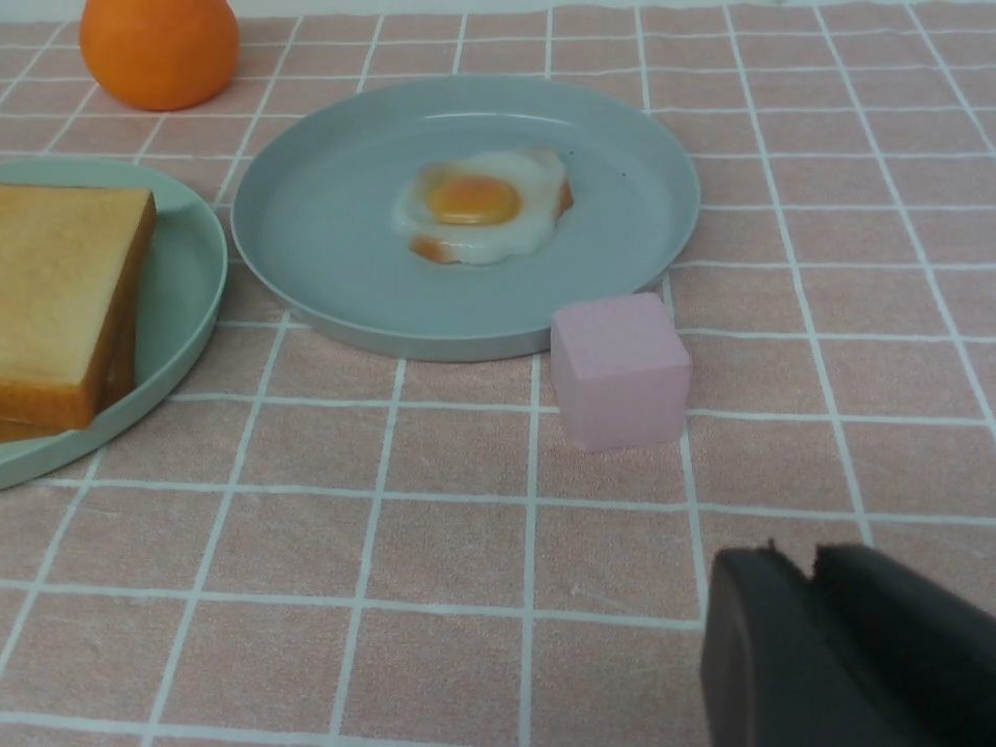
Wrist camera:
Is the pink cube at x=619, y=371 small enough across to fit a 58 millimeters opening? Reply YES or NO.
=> YES
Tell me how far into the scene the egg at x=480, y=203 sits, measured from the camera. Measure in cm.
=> 38.6 centimeters
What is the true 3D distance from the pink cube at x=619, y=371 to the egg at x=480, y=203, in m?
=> 0.134 meters
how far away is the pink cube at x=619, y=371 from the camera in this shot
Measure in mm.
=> 278 millimeters
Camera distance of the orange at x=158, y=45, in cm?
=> 44.6 centimeters
